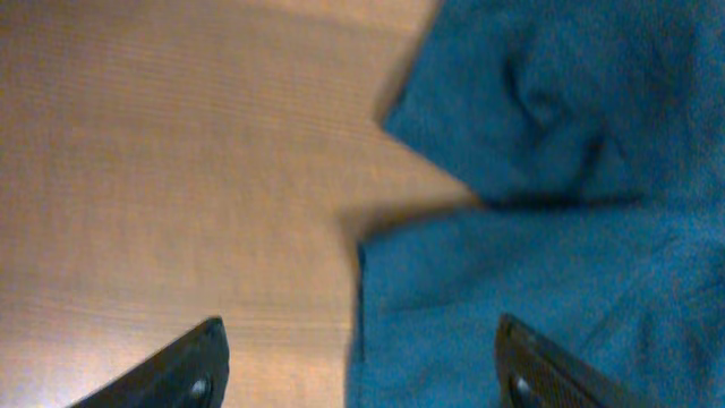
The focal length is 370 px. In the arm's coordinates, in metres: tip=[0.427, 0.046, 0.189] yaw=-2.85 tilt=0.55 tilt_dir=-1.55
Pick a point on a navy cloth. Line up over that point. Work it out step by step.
Navy cloth: pixel (560, 103)
Where the gripper would land: (321, 265)
Offset right in the image ≈ 0.208 m
Offset up in the image ≈ 0.143 m
Image right, in the arm's axes = (cos(yaw), sin(yaw)) = (cos(-2.85), sin(-2.85)) = (-0.958, -0.287)
Image up, in the arm's axes = (-sin(yaw), cos(yaw)) = (0.287, -0.958)
Move = offset right × image right + offset up × image up = 0.208 × (-0.958, -0.287) + 0.143 × (0.287, -0.958) = (-0.158, -0.197) m
New position = tip + move = (0.427, 0.046) + (-0.158, -0.197) = (0.269, -0.151) m
Distance to move = √((-0.158)² + (-0.197)²) = 0.253 m
Lined up already (within 0.02 m)? 0.253 ≥ 0.02, so no
